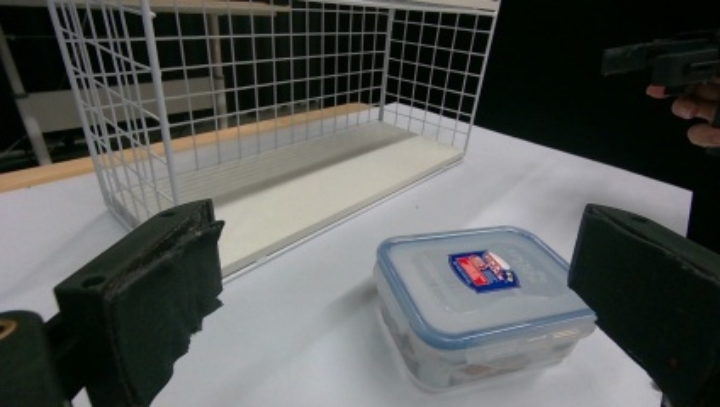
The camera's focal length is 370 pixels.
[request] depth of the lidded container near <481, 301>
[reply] about 20.7 cm
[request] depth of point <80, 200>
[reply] about 34.1 cm
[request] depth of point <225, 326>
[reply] about 23.7 cm
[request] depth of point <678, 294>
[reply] about 6.5 cm
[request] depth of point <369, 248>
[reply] about 32.4 cm
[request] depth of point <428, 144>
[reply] about 52.5 cm
